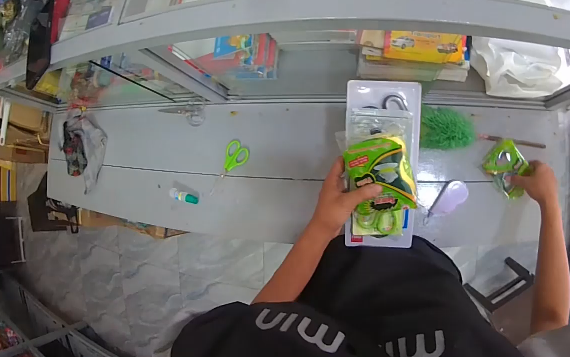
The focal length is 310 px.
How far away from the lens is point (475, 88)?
522 mm

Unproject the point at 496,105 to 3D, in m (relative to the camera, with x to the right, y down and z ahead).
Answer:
(0.434, -0.146, 0.514)

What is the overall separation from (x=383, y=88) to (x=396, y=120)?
4.8 centimetres

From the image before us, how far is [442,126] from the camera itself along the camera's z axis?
1.669 feet

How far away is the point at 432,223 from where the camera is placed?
1.182m

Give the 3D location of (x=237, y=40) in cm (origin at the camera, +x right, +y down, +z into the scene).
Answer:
(-9.2, -23.3, 49.6)

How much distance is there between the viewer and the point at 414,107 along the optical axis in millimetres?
386

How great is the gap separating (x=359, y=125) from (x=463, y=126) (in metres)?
0.253

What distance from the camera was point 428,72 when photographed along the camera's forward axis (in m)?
0.519

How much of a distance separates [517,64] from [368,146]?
1.418 ft

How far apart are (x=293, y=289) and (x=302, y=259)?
4.6 cm

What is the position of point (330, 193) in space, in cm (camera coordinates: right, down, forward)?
(6.0, 2.1, 40.6)

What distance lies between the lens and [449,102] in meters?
0.537

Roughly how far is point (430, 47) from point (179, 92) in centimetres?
58.0

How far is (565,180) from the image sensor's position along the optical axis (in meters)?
1.119

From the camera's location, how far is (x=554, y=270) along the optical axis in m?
0.305

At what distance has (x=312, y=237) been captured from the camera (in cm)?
40.4
